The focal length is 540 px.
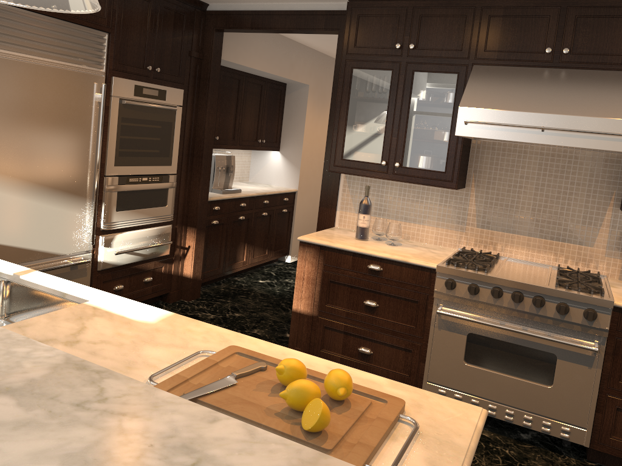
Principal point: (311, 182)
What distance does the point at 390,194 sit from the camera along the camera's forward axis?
3.92m

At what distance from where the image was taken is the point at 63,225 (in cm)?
356

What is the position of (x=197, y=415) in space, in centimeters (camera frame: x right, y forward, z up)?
(-19, 91, -40)

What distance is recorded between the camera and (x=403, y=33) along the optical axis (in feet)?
11.6

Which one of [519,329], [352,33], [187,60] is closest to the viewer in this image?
[519,329]

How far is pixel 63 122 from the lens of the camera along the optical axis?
3.45m

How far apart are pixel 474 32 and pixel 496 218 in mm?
1228

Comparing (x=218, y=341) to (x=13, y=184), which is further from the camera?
(x=13, y=184)

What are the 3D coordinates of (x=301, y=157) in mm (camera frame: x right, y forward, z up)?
(-113, 6453, 300)

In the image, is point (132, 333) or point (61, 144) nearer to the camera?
point (132, 333)

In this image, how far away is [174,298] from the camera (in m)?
4.69

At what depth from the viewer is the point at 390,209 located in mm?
3917

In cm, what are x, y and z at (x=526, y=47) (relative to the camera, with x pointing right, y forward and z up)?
(129, 321, 81)

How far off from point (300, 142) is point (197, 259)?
2220 millimetres

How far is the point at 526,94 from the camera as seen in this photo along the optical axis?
3038 mm

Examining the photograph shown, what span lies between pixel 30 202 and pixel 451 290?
261 cm

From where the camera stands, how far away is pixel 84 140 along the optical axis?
11.9ft

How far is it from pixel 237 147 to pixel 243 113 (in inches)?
14.4

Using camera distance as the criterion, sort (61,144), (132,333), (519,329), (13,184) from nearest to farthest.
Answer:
1. (132,333)
2. (519,329)
3. (13,184)
4. (61,144)

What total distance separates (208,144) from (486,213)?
7.87 ft

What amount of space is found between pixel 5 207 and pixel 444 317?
2.67m

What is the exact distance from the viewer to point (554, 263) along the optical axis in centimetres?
345

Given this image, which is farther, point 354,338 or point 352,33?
point 352,33
